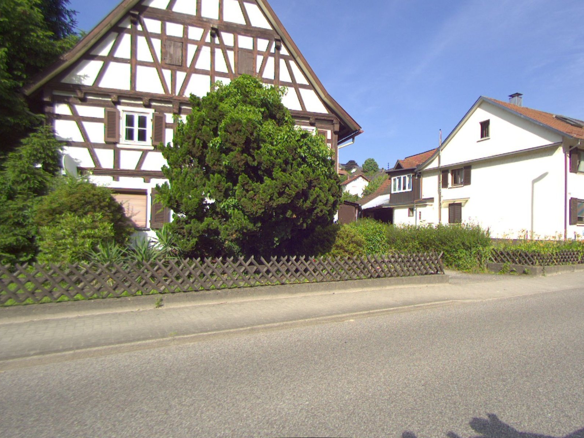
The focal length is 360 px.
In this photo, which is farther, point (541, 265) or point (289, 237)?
point (541, 265)

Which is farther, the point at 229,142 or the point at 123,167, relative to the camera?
the point at 123,167

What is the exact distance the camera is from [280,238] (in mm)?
9089

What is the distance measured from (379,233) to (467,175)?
47.1 feet

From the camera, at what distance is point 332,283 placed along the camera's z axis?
729 centimetres

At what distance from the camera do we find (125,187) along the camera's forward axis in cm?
1116

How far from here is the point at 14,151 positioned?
33.3ft

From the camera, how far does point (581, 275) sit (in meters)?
10.0

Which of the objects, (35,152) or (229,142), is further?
(35,152)

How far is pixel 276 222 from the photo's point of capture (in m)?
7.89

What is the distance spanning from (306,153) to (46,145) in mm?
7349

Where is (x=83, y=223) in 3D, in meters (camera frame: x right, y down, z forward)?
(-4.45, 0.08, 7.97)

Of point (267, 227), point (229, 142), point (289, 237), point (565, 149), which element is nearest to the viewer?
point (229, 142)

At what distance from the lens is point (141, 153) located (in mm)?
11243

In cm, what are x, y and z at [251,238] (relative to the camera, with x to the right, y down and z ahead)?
(-101, 48, 920)

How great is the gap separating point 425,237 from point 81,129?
1263cm

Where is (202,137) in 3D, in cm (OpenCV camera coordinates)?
(-175, -156, 724)

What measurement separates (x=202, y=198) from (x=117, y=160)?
437cm

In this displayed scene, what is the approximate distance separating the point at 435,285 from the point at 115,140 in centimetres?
980

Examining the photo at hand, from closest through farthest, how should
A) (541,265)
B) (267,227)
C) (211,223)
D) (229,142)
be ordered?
(229,142)
(211,223)
(267,227)
(541,265)

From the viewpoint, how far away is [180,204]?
747 cm

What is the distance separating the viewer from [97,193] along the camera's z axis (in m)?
9.29

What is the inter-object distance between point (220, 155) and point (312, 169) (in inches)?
75.1
